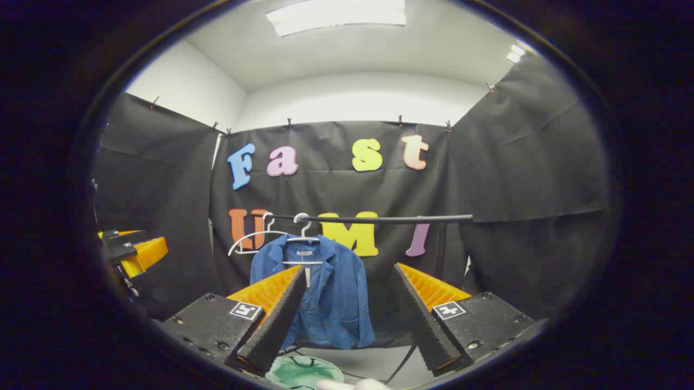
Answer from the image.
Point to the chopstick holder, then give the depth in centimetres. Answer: not in view
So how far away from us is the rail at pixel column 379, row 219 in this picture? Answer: 45.7 centimeters
